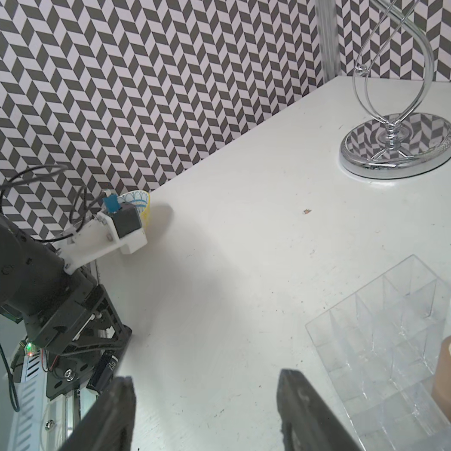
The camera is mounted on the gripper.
<question>find the forward offset of the organizer at (377, 338) from the fingertips along the gripper's axis
[inches] Digits only.</question>
<answer>5.1</answer>
<question>How far does the organizer at (377, 338) sit to either side of the jaws? [inches] Digits only. Count right as positive.</question>
<answer>6.7</answer>
